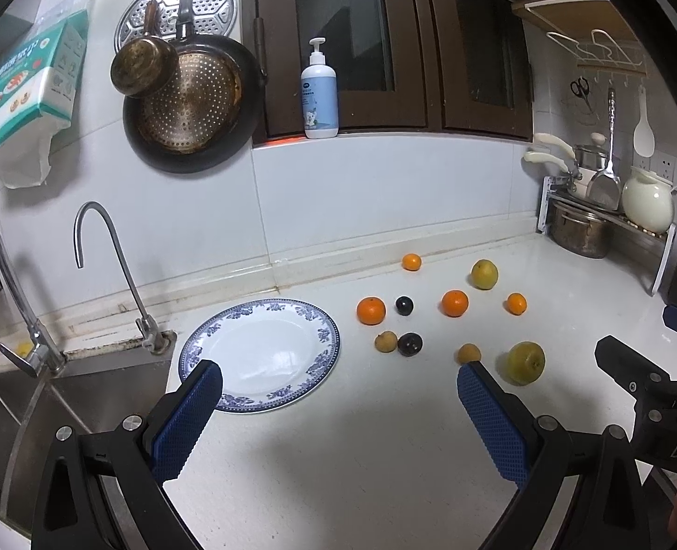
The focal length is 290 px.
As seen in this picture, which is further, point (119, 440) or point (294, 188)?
point (294, 188)

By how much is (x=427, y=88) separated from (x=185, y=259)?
58.9 cm

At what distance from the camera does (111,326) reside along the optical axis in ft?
1.39

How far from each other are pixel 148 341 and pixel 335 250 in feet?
1.17

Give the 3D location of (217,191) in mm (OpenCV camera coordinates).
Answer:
(-193, -134, 417)

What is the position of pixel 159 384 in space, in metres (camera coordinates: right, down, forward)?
(-0.256, 0.155, 0.329)

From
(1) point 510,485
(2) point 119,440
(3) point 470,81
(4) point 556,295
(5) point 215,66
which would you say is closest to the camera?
(2) point 119,440

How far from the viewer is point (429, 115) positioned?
0.53 meters

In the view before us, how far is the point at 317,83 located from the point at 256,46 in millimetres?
141

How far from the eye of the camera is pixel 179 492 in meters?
0.18

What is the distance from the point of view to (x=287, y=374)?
0.32m

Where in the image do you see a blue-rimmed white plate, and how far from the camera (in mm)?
(259, 347), 366 mm

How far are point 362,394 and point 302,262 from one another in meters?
0.28

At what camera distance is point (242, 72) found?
0.31m

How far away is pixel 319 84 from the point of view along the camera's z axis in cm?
39.0

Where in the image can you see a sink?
(25, 411)

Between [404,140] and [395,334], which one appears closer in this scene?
[395,334]

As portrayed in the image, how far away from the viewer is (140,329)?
34.2 centimetres

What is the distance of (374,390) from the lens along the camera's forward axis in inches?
11.51
